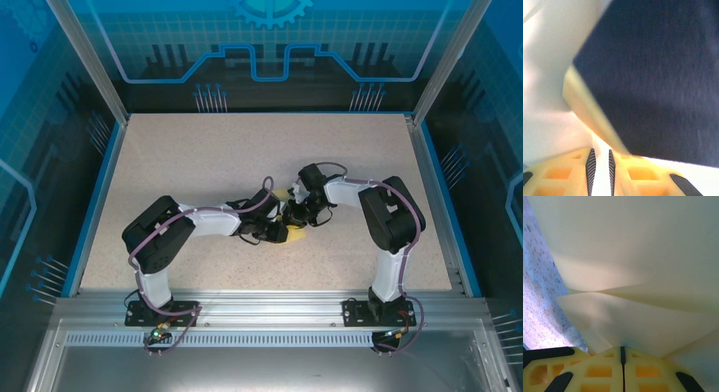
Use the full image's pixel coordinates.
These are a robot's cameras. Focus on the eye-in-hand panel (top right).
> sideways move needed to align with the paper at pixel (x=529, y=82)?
Left by 1.3 in.
